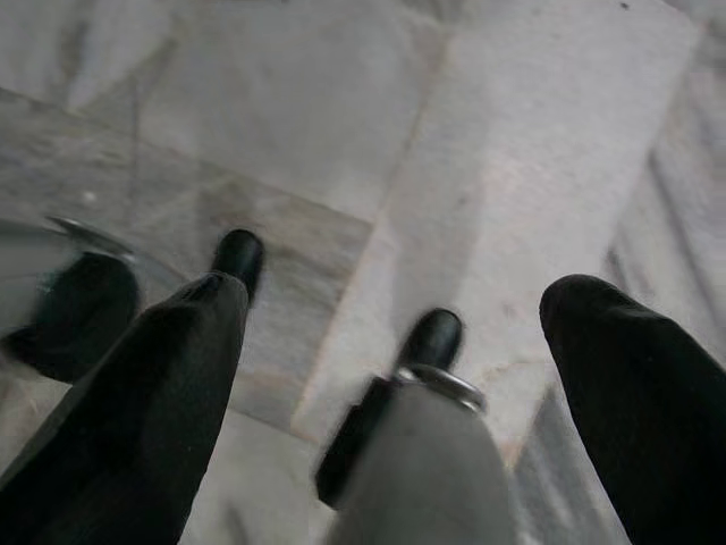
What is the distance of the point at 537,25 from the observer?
1.936 ft

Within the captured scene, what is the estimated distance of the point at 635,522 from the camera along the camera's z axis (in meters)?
0.069

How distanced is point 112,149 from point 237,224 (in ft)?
0.682

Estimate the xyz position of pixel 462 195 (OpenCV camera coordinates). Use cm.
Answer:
(13.2, -9.5, 60.6)

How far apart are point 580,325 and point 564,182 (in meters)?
0.572

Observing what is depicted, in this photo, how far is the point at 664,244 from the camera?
594 millimetres

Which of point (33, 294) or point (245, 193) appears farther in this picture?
point (245, 193)

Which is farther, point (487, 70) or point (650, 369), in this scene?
point (487, 70)

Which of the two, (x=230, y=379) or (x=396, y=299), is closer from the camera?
(x=230, y=379)

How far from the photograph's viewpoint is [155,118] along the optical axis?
628mm

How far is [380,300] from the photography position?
2.026ft

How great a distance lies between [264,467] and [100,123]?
0.537 m

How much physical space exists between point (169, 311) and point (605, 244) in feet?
2.071

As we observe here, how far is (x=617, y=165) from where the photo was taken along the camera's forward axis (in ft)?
1.948

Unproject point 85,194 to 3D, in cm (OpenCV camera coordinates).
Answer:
(-39.4, -10.3, 64.1)

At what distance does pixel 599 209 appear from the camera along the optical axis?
597mm

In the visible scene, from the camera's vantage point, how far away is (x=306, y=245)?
0.622 m

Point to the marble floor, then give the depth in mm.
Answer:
(499, 147), 600 mm
